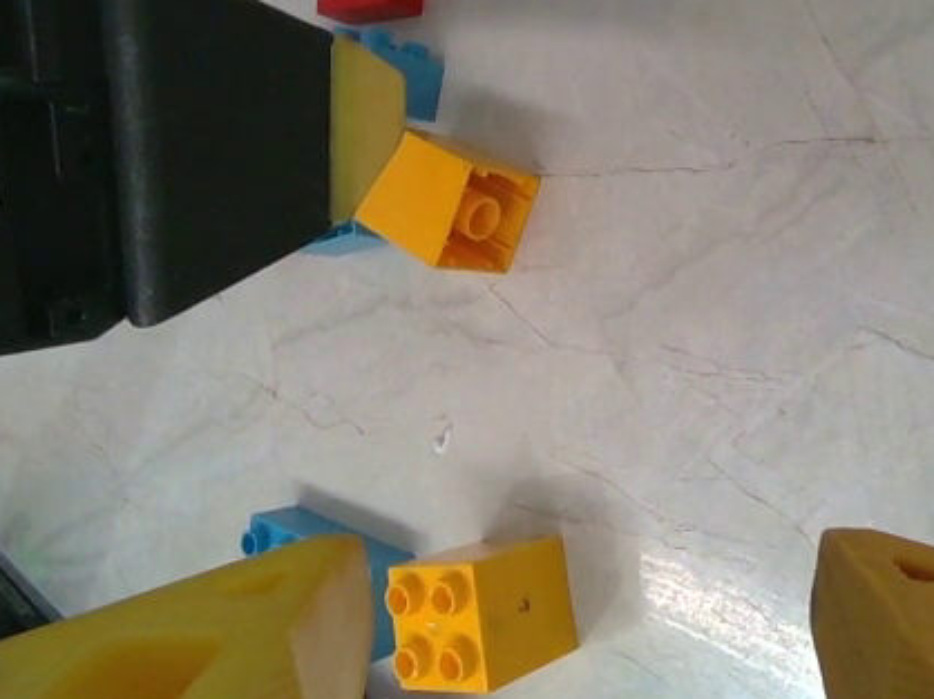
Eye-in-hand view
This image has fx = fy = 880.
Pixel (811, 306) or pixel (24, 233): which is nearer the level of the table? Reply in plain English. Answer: The one that's lower is pixel (811, 306).
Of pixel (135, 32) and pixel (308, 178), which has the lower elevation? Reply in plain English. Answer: The one that's lower is pixel (308, 178).
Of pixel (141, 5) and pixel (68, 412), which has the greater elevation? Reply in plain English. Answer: Of pixel (141, 5) and pixel (68, 412), pixel (141, 5) is higher.
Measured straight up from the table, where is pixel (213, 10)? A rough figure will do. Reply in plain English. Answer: Pixel (213, 10) is 133 millimetres above the table.
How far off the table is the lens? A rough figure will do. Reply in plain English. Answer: The camera is 208 millimetres above the table.
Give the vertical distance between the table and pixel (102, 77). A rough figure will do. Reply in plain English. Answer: Relative to the table, the height of pixel (102, 77) is 144 millimetres.
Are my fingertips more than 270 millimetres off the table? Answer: No.
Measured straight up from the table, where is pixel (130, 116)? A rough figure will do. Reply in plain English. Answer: Measured up from the table, pixel (130, 116) is at 141 millimetres.
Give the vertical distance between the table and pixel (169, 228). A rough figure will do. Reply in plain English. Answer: Pixel (169, 228) is 132 millimetres above the table.
